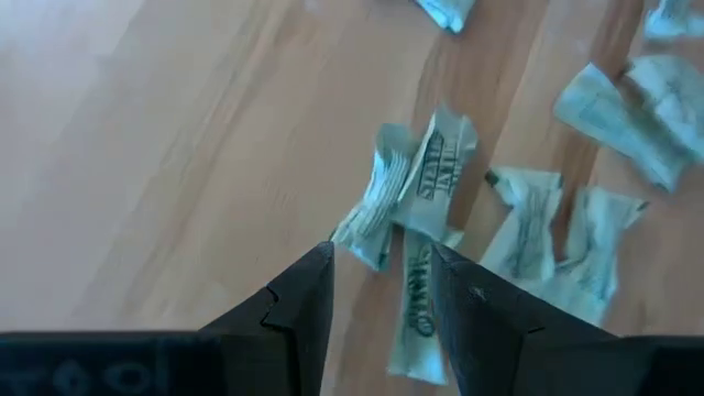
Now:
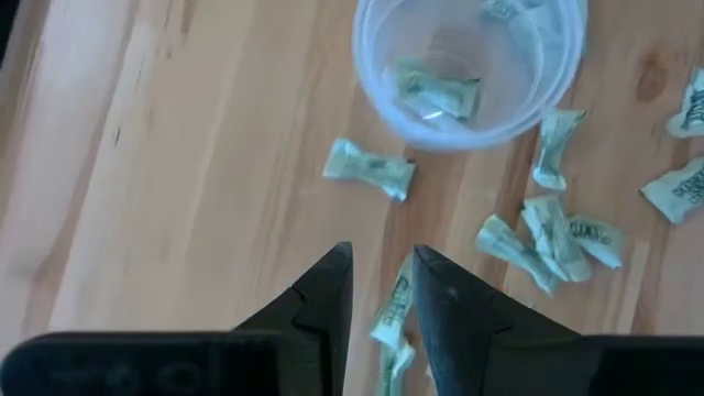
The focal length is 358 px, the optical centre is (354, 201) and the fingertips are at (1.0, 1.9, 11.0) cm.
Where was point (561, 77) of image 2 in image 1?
out of view
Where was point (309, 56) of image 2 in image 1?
out of view
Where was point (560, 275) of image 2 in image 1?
[696, 151]
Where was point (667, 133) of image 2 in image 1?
out of view
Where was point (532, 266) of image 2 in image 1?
[643, 145]
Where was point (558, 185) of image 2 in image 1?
[689, 30]
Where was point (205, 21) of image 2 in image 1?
out of view
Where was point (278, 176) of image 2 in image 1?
out of view
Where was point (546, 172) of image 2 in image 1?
[671, 15]
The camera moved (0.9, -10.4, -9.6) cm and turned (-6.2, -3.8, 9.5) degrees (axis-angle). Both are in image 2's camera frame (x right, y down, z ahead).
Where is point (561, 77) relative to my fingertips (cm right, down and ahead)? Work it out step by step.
Match in image 1: out of view, so can't triangulate
Depth by eye ≈ 17.4 cm
Right of the camera ≈ 10.2 cm
Down from the camera ≈ -6.1 cm
Offset = (right, down, depth) − fingertips = (10.2, -6.1, 17.4) − (1.0, 1.9, 11.0) = (9.2, -8.0, 6.4) cm
Between the fingers? no
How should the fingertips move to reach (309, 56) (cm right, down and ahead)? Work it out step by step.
Match in image 1: out of view, so can't triangulate
Depth by eye ≈ 26.1 cm
Right of the camera = (x − centre x) × depth ÷ focal length = (309 − 354) × 26.1 ÷ 358 = -3.3 cm
Down from the camera = (y − centre y) × depth ÷ focal length = (56 − 201) × 26.1 ÷ 358 = -10.6 cm
Offset = (right, down, depth) − fingertips = (-3.3, -10.6, 26.1) − (1.0, 1.9, 11.0) = (-4.3, -12.5, 15.1) cm
Between the fingers? no
